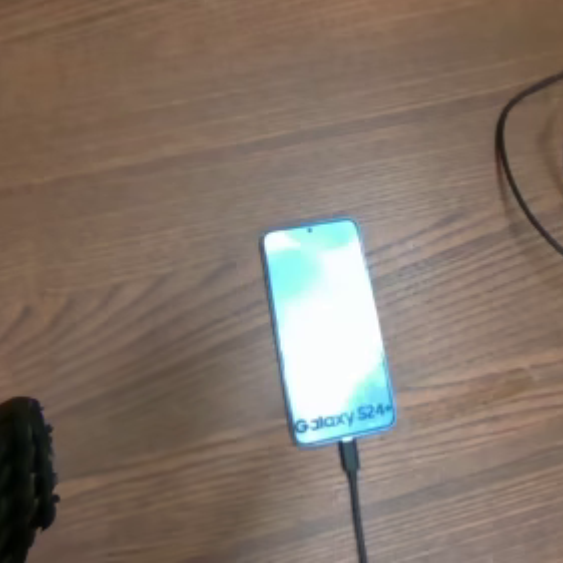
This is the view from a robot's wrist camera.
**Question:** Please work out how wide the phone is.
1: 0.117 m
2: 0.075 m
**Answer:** 2

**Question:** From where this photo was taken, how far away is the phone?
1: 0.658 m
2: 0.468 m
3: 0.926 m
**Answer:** 2

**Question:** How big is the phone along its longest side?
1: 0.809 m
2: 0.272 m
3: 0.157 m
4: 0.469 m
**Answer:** 3

